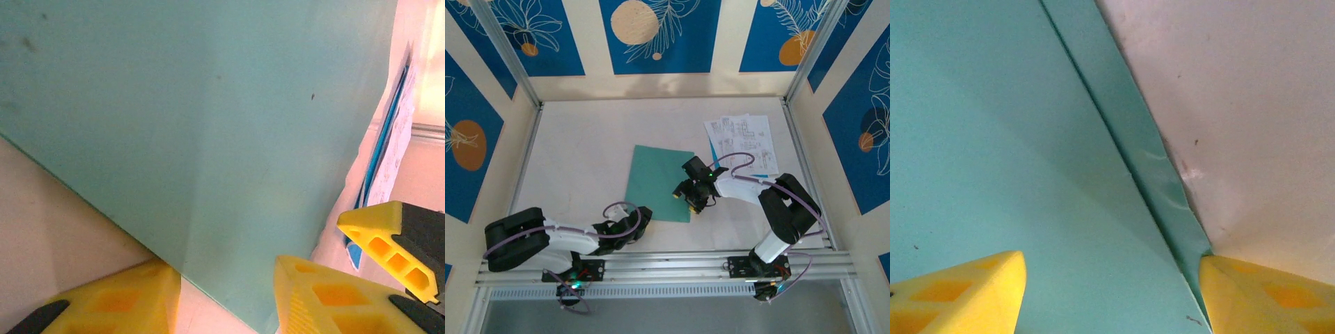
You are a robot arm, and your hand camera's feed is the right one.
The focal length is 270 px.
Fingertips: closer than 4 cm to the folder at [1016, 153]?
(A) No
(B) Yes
(A)
